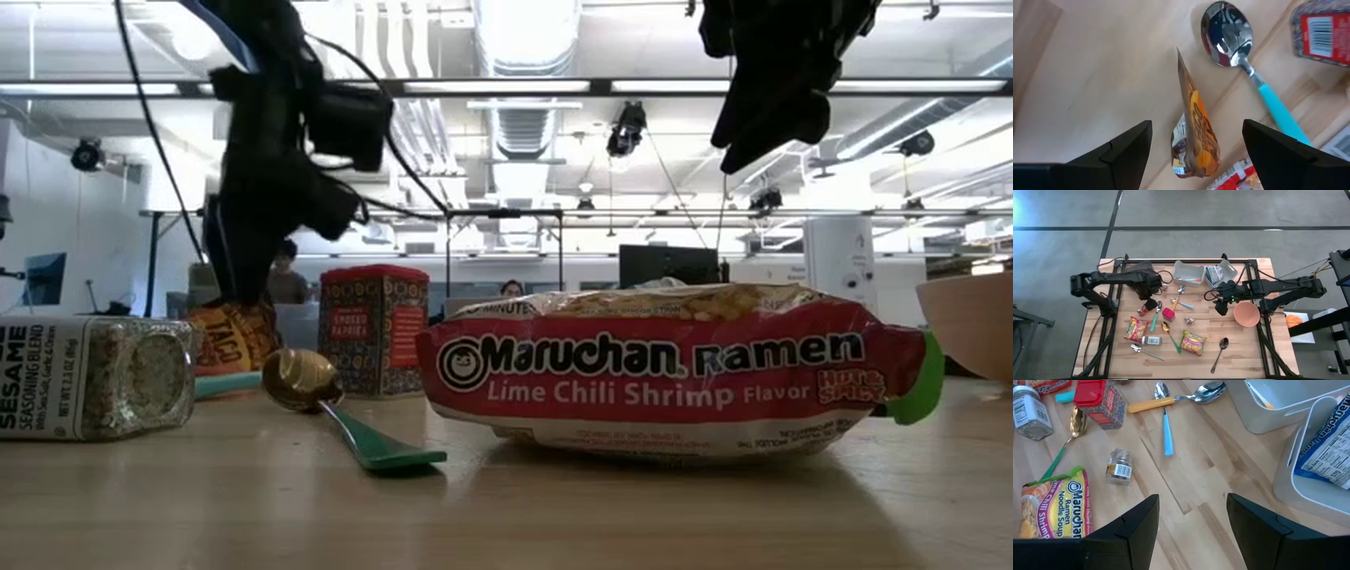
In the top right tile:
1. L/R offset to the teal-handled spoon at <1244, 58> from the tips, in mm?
right: 40 millimeters
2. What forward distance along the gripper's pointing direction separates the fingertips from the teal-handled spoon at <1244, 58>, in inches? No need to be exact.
around 2 inches
